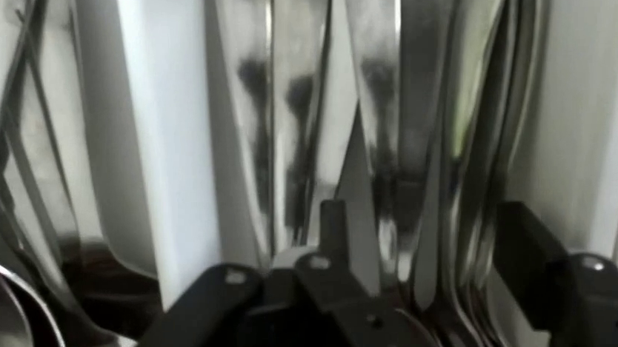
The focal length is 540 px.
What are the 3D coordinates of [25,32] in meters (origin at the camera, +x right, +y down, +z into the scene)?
(-0.081, -0.040, 0.157)

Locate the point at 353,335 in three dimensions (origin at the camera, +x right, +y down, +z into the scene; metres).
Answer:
(0.008, 0.027, 0.091)

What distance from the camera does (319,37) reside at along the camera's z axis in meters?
0.158

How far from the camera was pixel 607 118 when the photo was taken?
5.15 inches

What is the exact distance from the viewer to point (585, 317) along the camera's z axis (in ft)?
0.314

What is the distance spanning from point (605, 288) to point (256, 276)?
74 mm

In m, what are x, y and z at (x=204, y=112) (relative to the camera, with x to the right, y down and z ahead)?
(-0.032, -0.019, 0.170)

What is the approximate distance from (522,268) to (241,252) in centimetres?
9.1

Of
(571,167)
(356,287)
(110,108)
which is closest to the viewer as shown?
(356,287)

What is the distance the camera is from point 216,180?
0.181 meters

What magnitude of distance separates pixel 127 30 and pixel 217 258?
0.084 metres

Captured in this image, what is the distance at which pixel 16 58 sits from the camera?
6.22 inches

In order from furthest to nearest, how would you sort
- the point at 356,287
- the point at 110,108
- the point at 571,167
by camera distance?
the point at 110,108 > the point at 571,167 > the point at 356,287

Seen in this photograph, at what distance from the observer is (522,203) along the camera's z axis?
158 millimetres

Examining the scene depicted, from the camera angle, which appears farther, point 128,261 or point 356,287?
point 128,261

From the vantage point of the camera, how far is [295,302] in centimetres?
11.7

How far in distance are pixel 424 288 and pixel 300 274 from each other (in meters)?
0.077

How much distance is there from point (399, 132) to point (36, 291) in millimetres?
133

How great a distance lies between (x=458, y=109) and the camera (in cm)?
16.2

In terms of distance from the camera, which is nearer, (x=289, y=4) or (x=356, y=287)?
(x=356, y=287)

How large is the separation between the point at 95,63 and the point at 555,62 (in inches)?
5.32

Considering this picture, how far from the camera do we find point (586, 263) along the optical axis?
4.83 inches

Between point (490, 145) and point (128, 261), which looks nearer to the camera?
point (490, 145)
